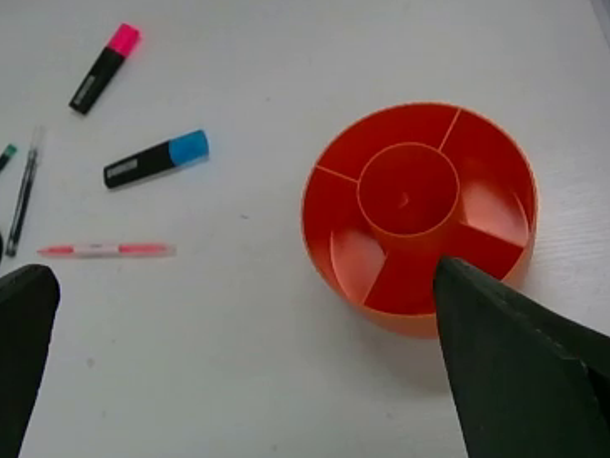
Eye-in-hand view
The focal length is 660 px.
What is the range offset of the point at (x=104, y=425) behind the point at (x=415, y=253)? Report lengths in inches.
Approximately 4.8 in
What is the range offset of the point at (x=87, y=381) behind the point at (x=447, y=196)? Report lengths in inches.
Approximately 5.2 in
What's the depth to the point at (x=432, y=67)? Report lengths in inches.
Approximately 22.2 in
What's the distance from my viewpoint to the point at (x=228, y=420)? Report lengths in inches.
Approximately 20.0 in
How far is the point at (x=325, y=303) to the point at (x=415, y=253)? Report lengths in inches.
Approximately 4.9 in
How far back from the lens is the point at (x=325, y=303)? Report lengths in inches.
Approximately 20.4 in
